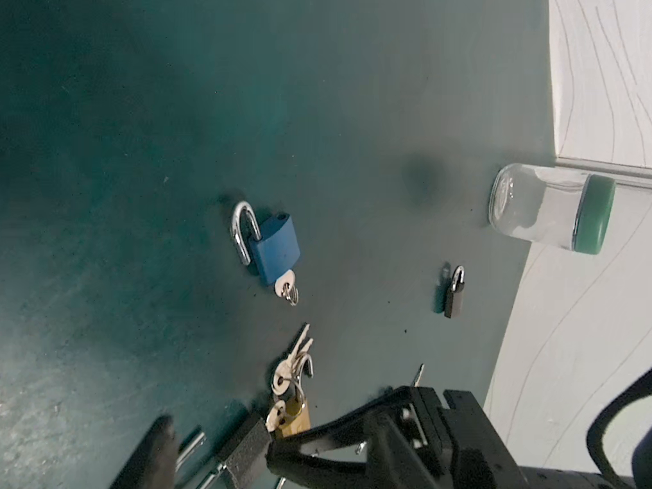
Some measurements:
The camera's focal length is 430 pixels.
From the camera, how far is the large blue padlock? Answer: approx. 206 mm
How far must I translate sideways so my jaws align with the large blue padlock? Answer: right 5 mm
